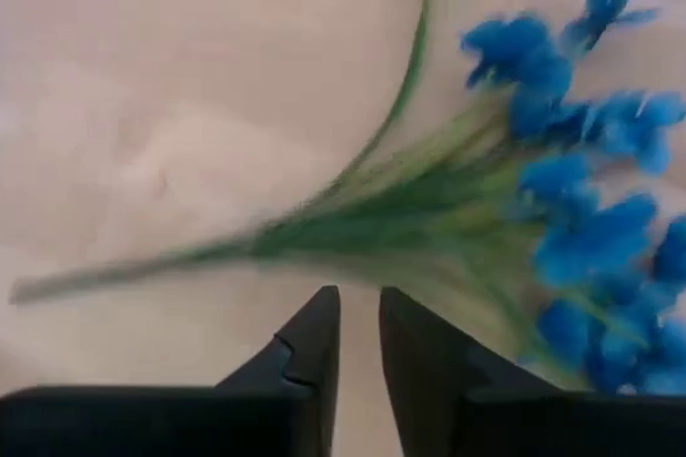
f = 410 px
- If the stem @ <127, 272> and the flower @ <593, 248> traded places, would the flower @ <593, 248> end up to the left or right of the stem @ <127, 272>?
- left
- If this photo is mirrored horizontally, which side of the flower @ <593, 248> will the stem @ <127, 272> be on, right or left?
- right
